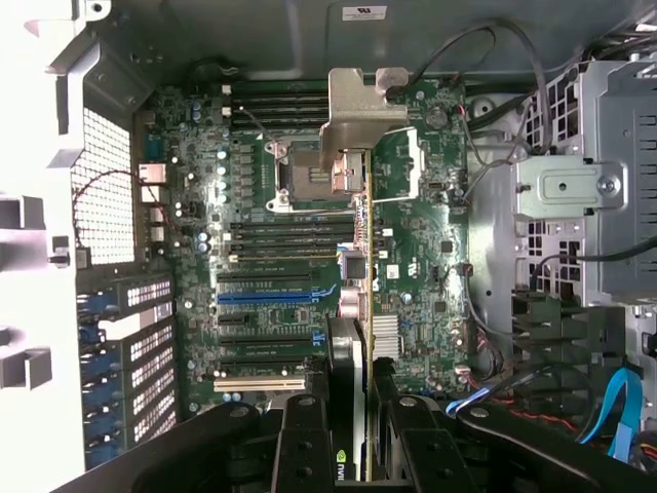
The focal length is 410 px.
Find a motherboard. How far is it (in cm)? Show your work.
Pixel: (272, 252)
Opposite edges: (157, 253), (466, 228)
Size in the image = √((466 − 157)² + (253 − 228)²) = 310 px
Real size ≈ 29.6 cm
Depth = focal length × real size / size in the image = 410 × 29.6 / 310 = 39.1 cm
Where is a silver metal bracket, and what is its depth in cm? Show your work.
Pixel: (557, 187)
Opposite edges: (515, 187), (624, 187)
Size in the image = 624 − 515 = 109 px
Real size ≈ 8.9 cm
Depth = focal length × real size / size in the image = 410 × 8.9 / 109 = 33.5 cm
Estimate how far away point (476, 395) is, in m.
0.301
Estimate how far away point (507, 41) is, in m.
0.323
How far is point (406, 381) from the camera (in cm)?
39.3
